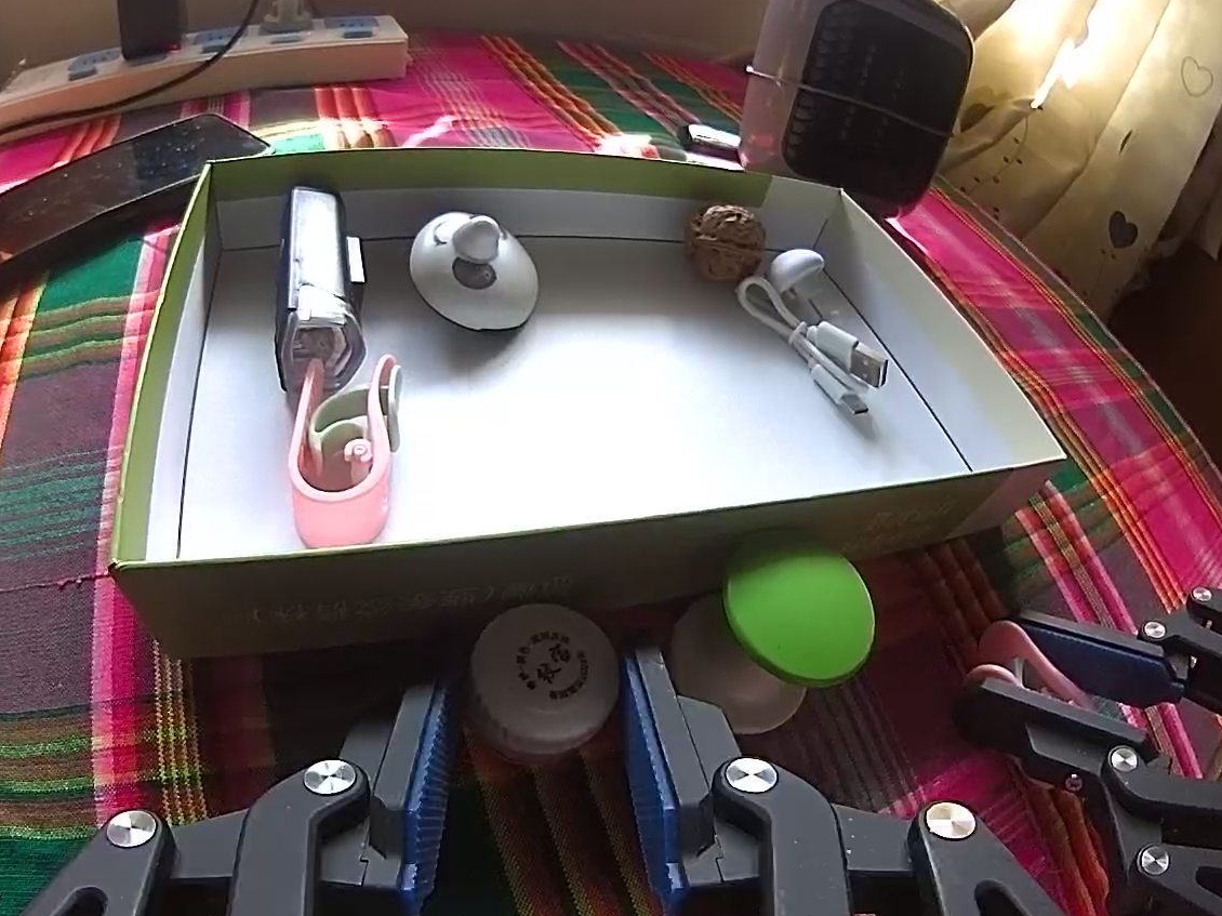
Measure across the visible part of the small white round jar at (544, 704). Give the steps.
Real span ≈ 2.8 cm
Edge pixels: (544, 603), (544, 761)
Span in pixels = 761 − 603 = 158 px
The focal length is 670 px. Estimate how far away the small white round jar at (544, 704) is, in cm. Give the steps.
Depth = focal length × real span ÷ span in pixels = 670 × 2.8 ÷ 158 = 11.9 cm
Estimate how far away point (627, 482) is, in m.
0.163
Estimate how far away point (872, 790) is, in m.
0.123
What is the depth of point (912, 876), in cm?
6.1
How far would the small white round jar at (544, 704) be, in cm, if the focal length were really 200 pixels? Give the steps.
Depth = focal length × real span ÷ span in pixels = 200 × 2.8 ÷ 158 = 3.5 cm
